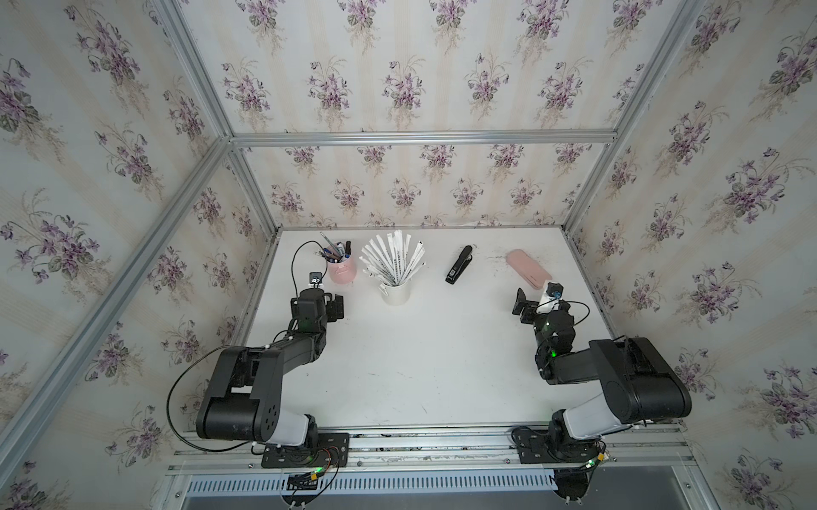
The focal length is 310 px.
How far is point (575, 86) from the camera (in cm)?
88.6
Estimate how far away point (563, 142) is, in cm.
102.0
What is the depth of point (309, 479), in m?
0.71
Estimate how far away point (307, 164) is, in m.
1.06
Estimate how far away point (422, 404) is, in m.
0.82
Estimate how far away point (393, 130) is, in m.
0.97
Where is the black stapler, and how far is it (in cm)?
(452, 277), 105.6 cm
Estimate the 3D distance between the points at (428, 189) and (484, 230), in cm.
29.1
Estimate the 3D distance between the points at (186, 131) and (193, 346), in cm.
56.4
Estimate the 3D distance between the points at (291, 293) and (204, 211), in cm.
40.5
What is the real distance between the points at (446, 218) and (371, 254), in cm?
44.8
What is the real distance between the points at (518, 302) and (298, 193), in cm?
84.5
